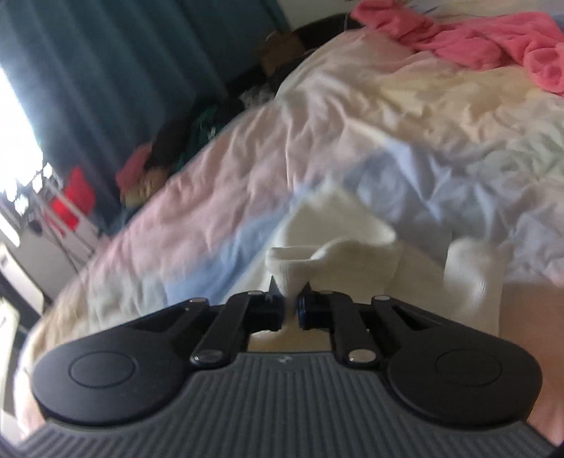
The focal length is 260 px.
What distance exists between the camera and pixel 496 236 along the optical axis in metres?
0.18

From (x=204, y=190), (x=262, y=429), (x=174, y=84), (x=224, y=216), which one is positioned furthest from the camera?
(x=174, y=84)

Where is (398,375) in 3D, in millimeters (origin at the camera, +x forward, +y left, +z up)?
(47, -25, -35)

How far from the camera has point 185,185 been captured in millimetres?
485

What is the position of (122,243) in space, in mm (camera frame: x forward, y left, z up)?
(458, 336, -50)

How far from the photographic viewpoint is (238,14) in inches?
52.23

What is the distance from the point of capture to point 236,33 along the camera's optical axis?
138.1cm

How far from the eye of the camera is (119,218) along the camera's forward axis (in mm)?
1173

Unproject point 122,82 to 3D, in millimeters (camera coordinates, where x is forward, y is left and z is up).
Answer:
(1121, 935, 774)

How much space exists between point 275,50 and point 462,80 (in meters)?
1.21

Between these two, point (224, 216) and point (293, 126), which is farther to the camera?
point (293, 126)

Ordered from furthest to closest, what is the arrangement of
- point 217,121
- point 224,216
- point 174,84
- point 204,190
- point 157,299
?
point 174,84 → point 217,121 → point 204,190 → point 224,216 → point 157,299

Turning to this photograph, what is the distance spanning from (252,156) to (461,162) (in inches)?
13.52

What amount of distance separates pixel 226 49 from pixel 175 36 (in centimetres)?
35.0

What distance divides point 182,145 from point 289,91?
743mm

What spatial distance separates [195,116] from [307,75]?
0.81 meters

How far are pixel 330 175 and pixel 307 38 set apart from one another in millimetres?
1393

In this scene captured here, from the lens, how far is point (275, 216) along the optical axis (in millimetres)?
341

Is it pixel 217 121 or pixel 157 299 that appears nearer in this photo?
pixel 157 299

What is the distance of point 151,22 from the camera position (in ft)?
3.46

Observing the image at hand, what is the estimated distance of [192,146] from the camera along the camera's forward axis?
1.11 metres

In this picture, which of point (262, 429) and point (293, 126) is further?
point (293, 126)

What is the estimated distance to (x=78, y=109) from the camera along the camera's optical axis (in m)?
1.02
